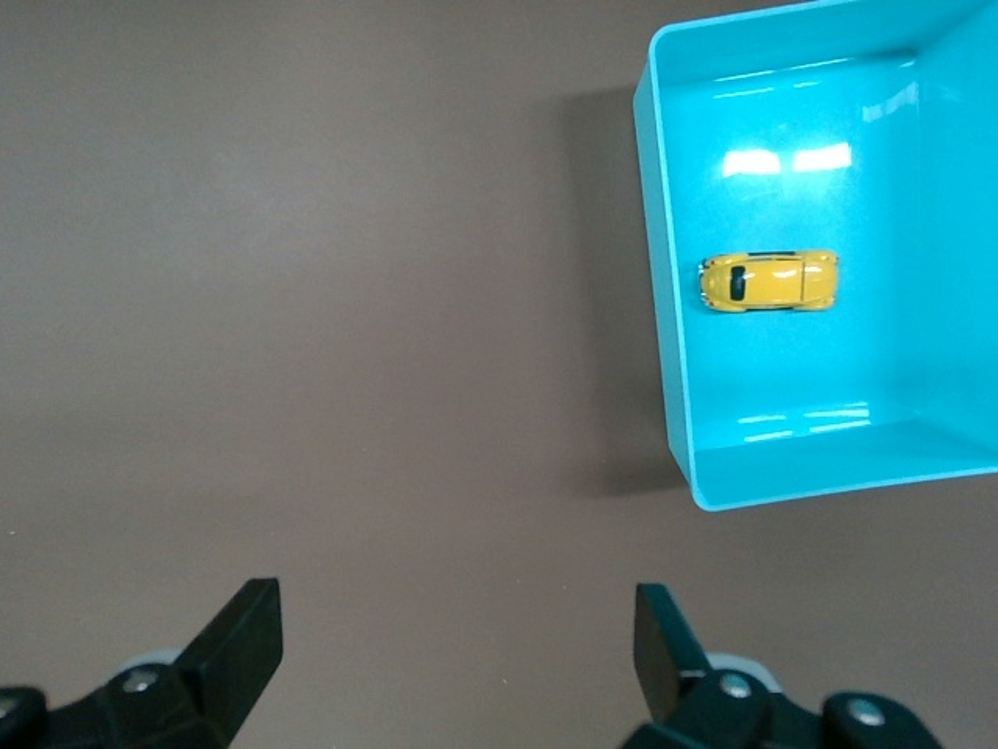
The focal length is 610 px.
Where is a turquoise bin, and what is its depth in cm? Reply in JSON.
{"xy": [808, 125], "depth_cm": 47.2}
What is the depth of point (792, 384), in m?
0.510
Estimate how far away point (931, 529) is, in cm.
53.1
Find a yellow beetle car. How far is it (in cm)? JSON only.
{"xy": [739, 281], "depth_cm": 46.2}
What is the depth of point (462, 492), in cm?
52.8
